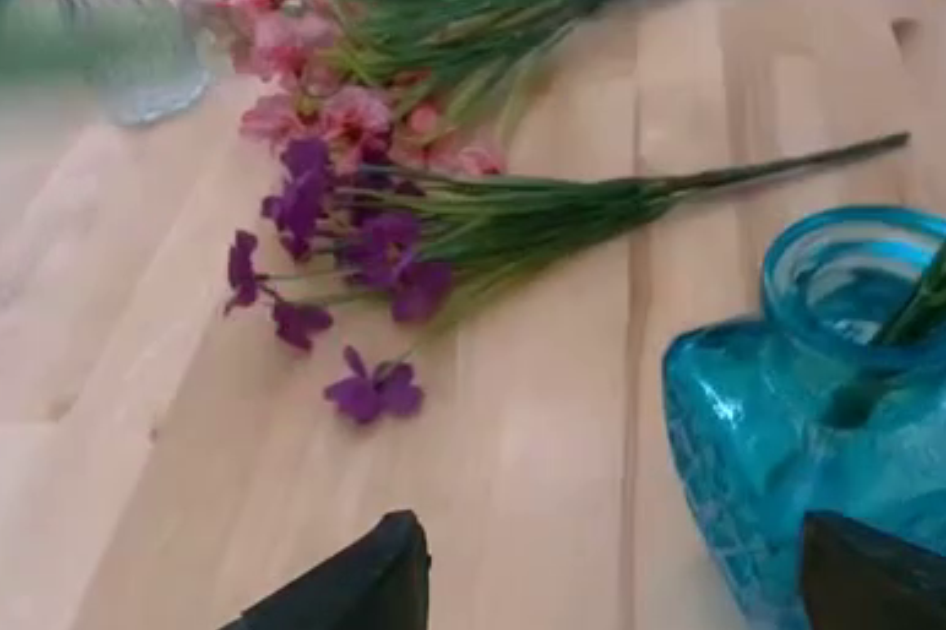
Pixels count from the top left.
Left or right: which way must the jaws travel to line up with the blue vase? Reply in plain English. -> My answer: right.
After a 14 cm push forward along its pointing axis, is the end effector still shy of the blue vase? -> no
